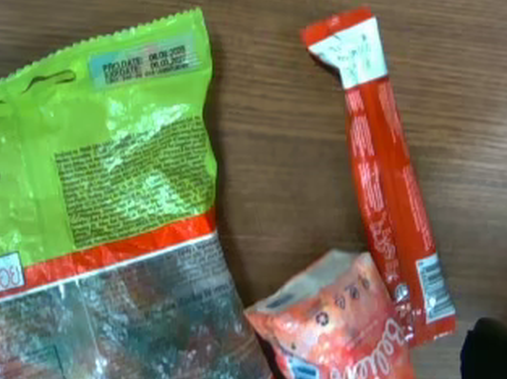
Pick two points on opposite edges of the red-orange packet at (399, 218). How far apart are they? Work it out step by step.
True size ~ 15.1 cm
Opposite edges: (335, 17), (437, 336)
Apparent size = sqrt((437 - 335)**2 + (336 - 17)**2) = 335 px
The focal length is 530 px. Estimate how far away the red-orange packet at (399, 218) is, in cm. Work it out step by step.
Depth = focal length * true size / apparent size = 530 * 15.1 / 335 = 23.9 cm
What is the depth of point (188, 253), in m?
0.194
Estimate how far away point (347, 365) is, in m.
0.185
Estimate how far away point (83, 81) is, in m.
0.192
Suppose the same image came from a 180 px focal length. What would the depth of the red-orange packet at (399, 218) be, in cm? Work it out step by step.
Depth = focal length * true size / apparent size = 180 * 15.1 / 335 = 8.1 cm
